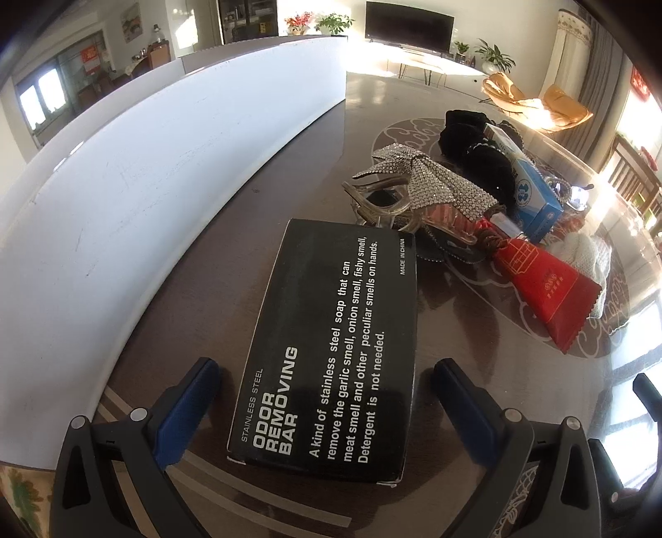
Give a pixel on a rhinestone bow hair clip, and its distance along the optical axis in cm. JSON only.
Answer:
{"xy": [418, 186], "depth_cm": 10.0}

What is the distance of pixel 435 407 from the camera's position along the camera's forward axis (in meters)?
0.107

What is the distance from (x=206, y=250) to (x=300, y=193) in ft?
0.262

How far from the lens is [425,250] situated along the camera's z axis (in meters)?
0.122

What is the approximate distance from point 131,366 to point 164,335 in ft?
0.104

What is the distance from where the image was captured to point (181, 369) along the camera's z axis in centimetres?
11.7

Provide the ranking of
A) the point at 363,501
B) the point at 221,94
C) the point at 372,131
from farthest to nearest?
the point at 372,131 → the point at 221,94 → the point at 363,501

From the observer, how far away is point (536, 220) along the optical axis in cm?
13.5

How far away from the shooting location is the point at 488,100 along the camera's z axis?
1319mm

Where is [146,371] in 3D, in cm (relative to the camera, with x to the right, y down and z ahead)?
(-10.3, 4.8, 11.5)

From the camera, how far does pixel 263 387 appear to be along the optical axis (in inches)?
2.86

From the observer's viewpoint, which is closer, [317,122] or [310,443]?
[310,443]

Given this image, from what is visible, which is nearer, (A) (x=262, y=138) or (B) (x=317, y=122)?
(A) (x=262, y=138)

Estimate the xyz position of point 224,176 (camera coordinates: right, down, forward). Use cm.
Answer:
(-6.9, -7.7, 15.4)

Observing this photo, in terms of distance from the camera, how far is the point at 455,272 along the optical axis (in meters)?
0.145

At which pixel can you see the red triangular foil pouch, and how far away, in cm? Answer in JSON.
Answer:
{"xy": [542, 286], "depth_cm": 8.3}

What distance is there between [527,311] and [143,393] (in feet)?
0.798

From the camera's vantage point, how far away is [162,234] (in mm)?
122

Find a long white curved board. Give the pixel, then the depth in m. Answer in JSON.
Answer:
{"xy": [137, 199], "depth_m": 0.093}

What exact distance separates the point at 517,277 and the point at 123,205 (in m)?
0.187
